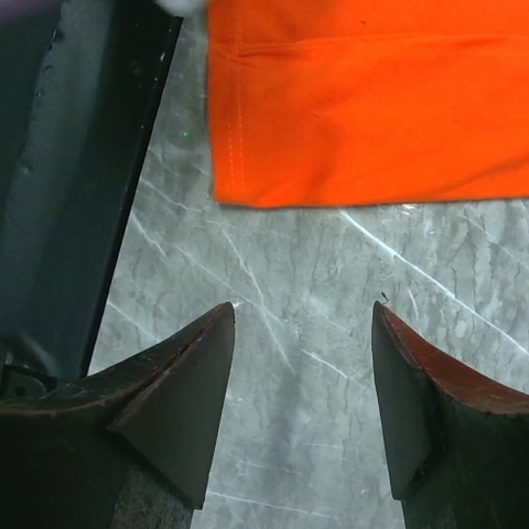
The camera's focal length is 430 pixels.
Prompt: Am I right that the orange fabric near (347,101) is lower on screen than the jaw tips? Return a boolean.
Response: False.

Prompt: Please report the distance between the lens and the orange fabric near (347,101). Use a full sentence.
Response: The distance between the camera and the orange fabric comes out to 24.6 centimeters.

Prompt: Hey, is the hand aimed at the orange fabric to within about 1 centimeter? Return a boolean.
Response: false

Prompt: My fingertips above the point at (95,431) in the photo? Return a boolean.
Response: True.

